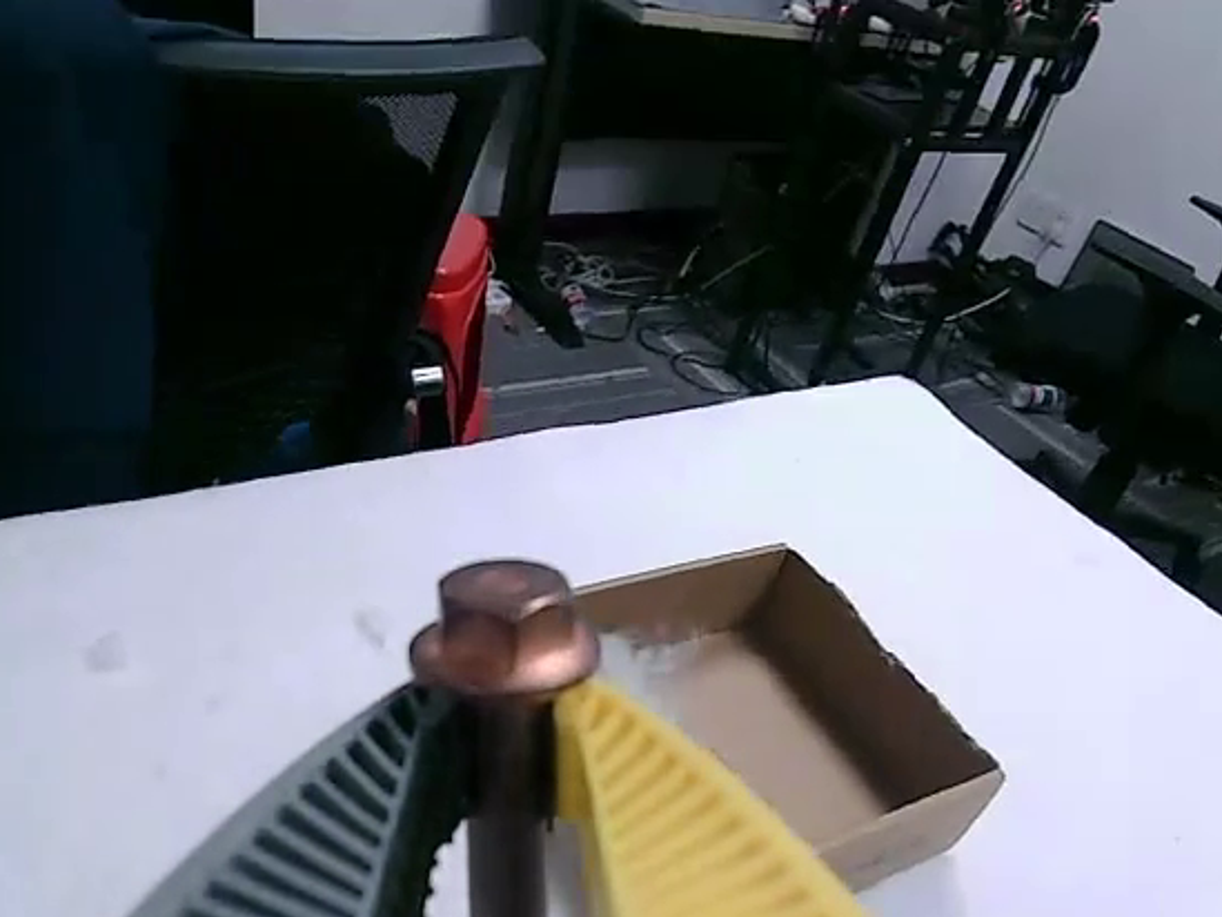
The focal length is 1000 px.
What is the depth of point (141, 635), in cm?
43.7
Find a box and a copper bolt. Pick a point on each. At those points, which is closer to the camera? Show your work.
Box: pixel (784, 684), depth ≈ 48.5 cm
Copper bolt: pixel (510, 644), depth ≈ 11.4 cm
Depths: 11.4 < 48.5
Closer: copper bolt
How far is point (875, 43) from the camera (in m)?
2.00
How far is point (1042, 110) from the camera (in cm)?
203.1
